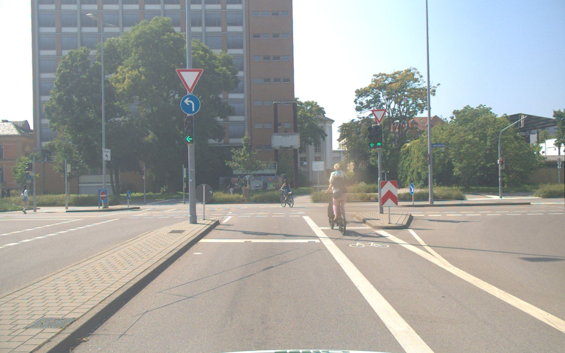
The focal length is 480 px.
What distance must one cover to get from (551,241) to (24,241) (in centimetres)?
1331

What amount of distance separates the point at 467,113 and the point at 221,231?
3929cm

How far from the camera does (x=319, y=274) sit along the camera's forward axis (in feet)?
24.8

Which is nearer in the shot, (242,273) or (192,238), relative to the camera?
(242,273)

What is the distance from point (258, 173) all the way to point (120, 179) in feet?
80.6

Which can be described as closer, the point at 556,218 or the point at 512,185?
the point at 556,218

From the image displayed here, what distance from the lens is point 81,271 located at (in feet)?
22.9

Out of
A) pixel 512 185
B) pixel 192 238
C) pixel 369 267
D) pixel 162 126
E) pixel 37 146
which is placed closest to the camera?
pixel 369 267

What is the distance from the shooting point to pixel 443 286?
687 centimetres

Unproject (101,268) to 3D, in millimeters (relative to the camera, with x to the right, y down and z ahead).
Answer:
(-2796, 1366, 7172)

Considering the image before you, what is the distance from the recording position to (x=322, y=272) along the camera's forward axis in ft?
25.4

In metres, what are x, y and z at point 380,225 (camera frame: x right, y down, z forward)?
(2.80, 1.49, 14.27)

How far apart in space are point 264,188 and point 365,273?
45152mm

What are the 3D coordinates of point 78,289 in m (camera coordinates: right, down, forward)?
(-2.64, 1.39, 6.01)

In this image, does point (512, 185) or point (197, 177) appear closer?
point (512, 185)

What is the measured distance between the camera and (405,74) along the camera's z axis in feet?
214

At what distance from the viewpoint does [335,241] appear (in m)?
11.4

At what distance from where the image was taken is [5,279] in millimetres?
7335

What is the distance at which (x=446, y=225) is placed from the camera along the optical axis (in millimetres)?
14693

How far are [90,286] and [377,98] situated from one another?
68774 millimetres

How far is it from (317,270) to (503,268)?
3.15 metres

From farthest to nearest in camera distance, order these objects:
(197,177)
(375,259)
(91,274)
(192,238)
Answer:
1. (197,177)
2. (192,238)
3. (375,259)
4. (91,274)

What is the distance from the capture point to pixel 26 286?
266 inches
